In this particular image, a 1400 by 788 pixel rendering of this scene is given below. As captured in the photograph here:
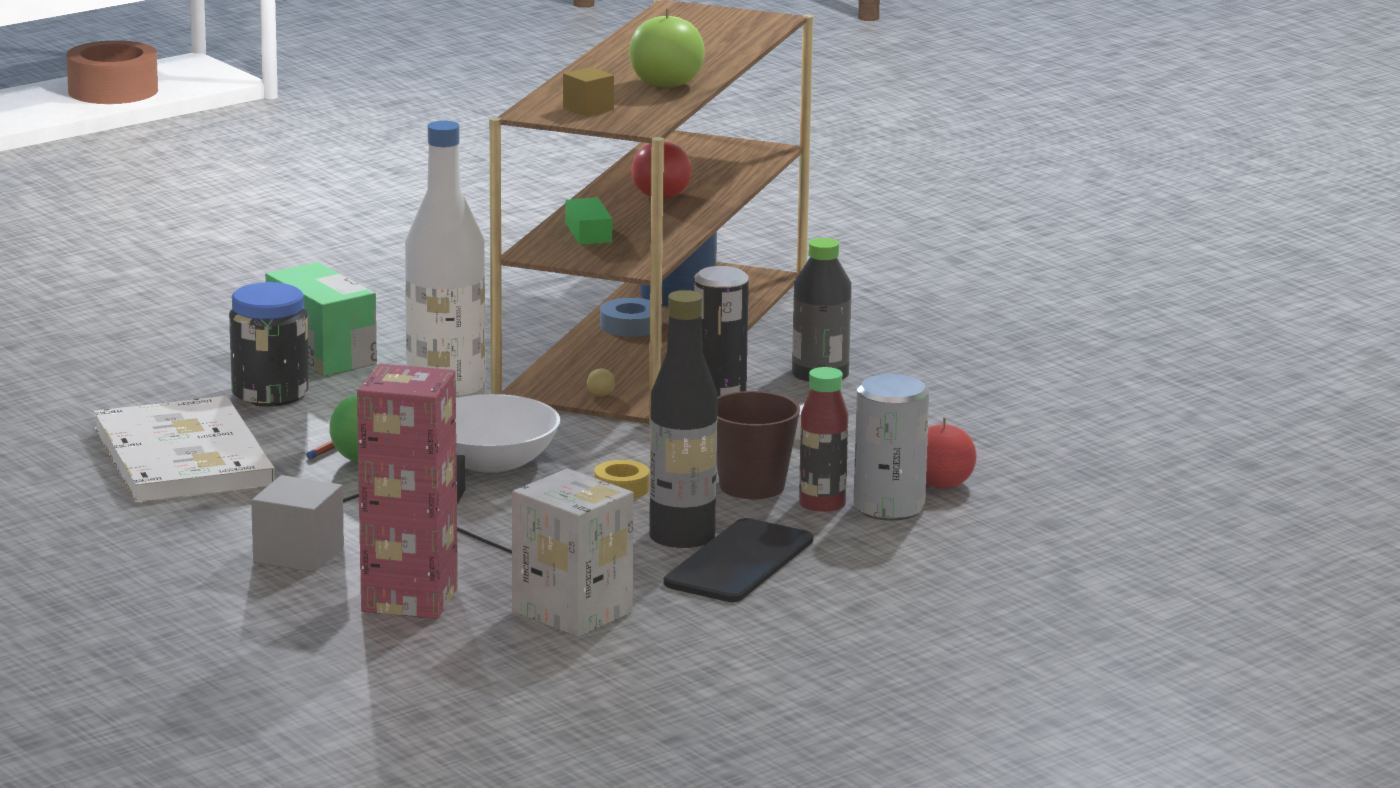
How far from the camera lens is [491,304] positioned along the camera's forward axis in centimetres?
377.8

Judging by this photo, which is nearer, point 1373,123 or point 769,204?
point 769,204

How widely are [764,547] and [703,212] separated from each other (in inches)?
21.22

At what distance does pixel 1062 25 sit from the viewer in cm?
509.5

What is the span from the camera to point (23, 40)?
496.2 centimetres

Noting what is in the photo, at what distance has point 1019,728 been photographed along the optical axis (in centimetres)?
316.3

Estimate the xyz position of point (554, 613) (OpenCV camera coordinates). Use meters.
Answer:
(-0.125, 0.188, 3.324)

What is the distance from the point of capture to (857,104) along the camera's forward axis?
15.603 ft

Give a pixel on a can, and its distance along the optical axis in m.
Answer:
(724, 325), 3.771 m

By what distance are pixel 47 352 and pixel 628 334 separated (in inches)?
23.26

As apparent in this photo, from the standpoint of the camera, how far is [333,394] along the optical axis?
3831 millimetres

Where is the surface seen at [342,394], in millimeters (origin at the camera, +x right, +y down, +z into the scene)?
(-354, 0, 3831)

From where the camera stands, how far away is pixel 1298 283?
164.30 inches

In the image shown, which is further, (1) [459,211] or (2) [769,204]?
(2) [769,204]

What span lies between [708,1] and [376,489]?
198.6 centimetres

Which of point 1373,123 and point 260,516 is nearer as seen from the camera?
point 260,516

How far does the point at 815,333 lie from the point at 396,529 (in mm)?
681

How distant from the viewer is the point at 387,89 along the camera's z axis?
478.6 cm
